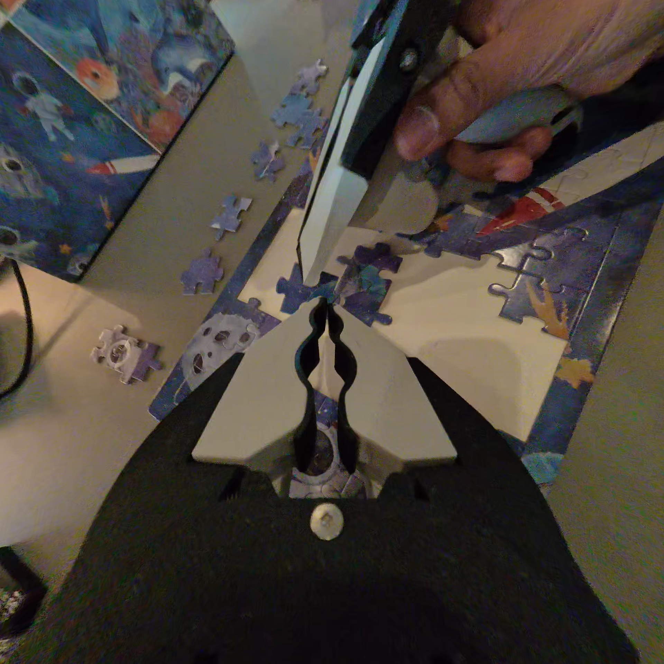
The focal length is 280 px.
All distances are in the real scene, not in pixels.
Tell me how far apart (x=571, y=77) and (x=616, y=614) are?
0.701 ft

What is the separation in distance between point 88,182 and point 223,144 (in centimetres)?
12.1

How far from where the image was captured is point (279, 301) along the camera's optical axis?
189mm

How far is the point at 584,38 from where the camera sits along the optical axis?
10.1 centimetres

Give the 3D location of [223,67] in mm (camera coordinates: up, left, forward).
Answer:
(282, 116, 298)

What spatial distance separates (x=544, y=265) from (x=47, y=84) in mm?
371

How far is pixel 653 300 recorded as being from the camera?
5.15 inches

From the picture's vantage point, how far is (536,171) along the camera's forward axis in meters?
0.168

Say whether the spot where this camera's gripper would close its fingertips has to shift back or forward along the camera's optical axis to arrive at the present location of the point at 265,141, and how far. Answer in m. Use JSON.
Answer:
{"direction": "forward", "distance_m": 0.090}

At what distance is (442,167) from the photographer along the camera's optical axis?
185 mm

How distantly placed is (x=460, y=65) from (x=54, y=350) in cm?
33.3

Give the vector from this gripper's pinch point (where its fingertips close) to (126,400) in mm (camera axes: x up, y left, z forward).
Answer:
(-63, 146, 46)

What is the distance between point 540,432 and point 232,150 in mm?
306

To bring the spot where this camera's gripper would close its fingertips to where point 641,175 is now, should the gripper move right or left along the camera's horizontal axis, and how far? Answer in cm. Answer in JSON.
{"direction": "right", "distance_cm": 16.5}

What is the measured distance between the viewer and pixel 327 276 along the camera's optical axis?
0.184m

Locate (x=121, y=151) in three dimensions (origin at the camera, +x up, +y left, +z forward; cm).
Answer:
(16.4, 19.1, 25.3)

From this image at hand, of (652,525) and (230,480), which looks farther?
(652,525)

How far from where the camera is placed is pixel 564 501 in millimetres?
118

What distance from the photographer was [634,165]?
151mm

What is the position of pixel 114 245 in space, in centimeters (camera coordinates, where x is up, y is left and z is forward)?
(8.0, 20.1, 25.7)

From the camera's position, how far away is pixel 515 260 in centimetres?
15.4

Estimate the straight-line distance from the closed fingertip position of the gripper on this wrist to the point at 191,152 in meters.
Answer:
0.238

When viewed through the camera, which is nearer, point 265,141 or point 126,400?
point 126,400

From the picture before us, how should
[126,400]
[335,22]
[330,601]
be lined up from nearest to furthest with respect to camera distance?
[330,601] → [126,400] → [335,22]

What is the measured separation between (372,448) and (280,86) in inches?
12.84

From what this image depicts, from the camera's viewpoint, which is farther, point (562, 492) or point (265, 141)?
point (265, 141)

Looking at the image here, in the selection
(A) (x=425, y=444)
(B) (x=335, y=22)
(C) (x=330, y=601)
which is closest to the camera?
(C) (x=330, y=601)
